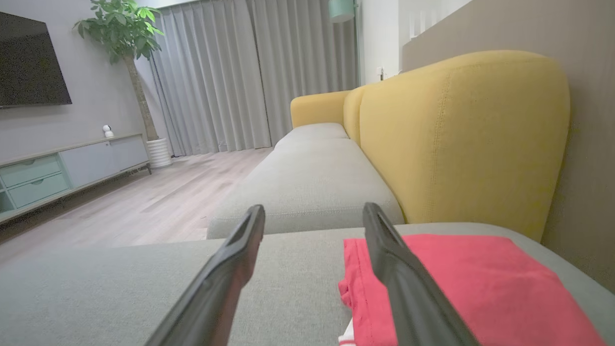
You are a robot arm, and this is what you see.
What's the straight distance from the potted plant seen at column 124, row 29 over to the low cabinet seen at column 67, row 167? approximately 1.77 m
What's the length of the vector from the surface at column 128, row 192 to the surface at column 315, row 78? approximately 2.79 m
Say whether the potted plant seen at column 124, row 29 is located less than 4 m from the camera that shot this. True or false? true
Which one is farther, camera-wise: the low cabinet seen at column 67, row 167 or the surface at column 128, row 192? the surface at column 128, row 192
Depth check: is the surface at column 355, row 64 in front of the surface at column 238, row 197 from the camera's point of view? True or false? false
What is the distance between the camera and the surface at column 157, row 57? approximately 3.68 m
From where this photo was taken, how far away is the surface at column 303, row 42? approximately 3.58 m
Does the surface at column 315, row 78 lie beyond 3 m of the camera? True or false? true
